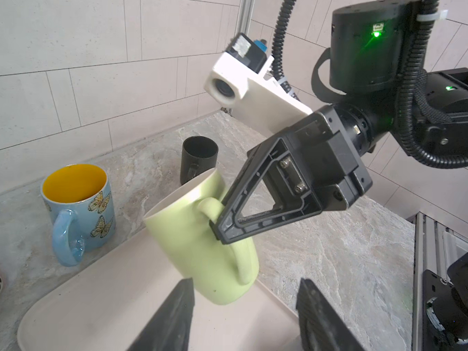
### Which side of the blue mug at (76, 192) is the inner side, facing the light green mug at (220, 267), in the image, left or right?
right

### A person stands opposite the camera, facing it. Is 'reach left from the light green mug at (220, 267)' the right advice for getting the blue mug at (76, 192)?
no

